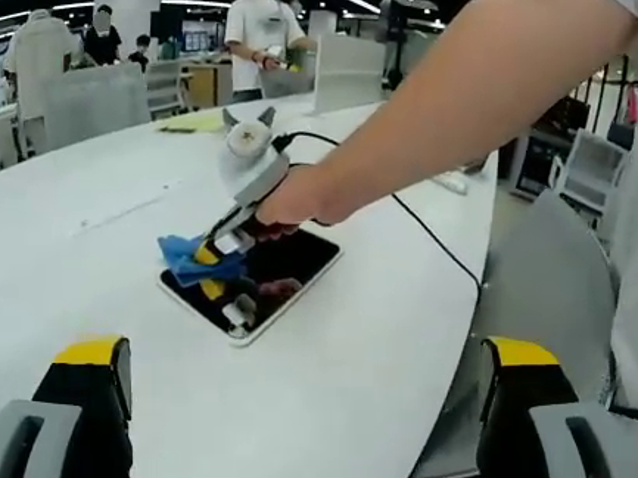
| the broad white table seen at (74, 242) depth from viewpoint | 404 millimeters |
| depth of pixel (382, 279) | 440 millimeters |
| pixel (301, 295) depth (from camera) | 397 millimeters |
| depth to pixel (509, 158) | 2917 millimeters |
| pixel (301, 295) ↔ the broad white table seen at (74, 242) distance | 386 millimeters |
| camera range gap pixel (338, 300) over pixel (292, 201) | 83 millimeters |
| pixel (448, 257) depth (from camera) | 498 millimeters |
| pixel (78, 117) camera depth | 818 millimeters |
